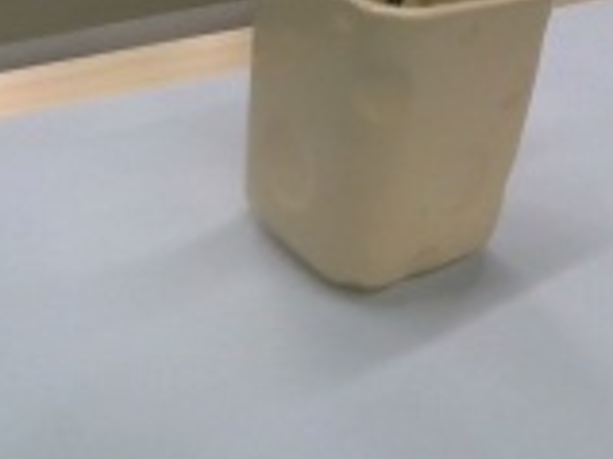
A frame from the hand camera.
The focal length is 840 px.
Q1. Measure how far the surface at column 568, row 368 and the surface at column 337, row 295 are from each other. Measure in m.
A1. 0.082 metres

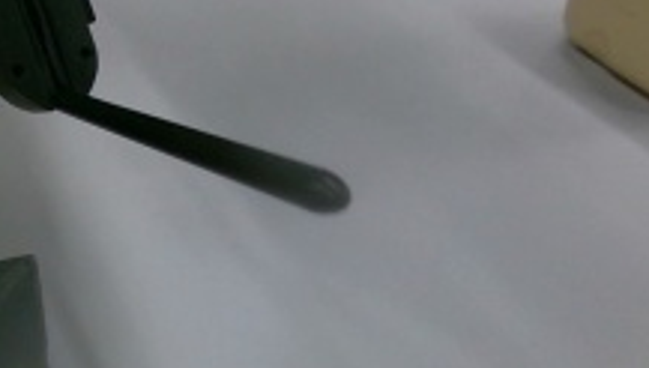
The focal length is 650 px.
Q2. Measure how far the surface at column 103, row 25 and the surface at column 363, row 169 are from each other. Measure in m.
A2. 0.172 metres

